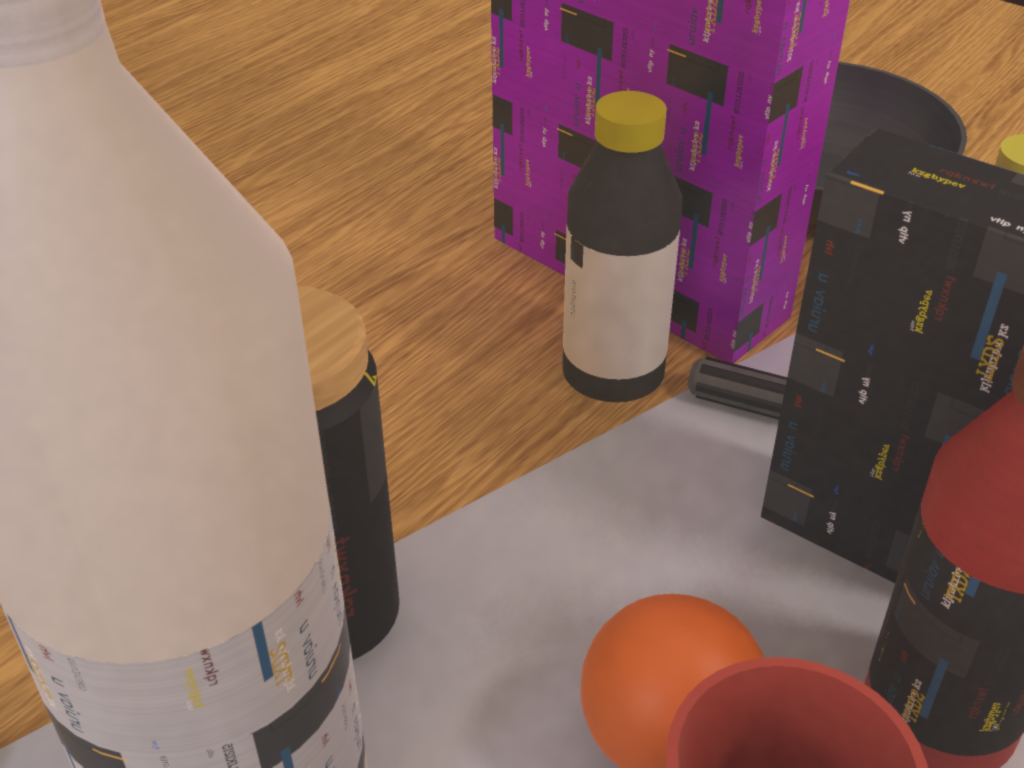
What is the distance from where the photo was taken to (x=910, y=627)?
0.413 m

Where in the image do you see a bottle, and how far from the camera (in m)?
(621, 254), 0.538 m

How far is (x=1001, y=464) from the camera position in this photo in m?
0.362

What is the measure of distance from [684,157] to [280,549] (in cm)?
33.8

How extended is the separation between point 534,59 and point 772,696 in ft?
1.193

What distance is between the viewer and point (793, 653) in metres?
0.482

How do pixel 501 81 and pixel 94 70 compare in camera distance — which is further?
pixel 501 81

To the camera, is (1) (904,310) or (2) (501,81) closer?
(1) (904,310)

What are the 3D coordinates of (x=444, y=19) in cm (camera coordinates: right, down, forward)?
(-5.1, -27.6, 92.2)

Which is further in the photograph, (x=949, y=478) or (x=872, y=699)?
(x=949, y=478)

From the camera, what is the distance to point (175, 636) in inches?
11.37

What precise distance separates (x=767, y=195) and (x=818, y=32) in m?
0.075

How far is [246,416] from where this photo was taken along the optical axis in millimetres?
264

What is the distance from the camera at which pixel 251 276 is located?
10.29 inches

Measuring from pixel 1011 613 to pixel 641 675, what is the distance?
118 mm

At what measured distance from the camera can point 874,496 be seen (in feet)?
1.603

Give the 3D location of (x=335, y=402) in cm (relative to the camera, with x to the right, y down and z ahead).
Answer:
(-5.7, 0.6, 39.7)

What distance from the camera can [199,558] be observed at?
0.907ft
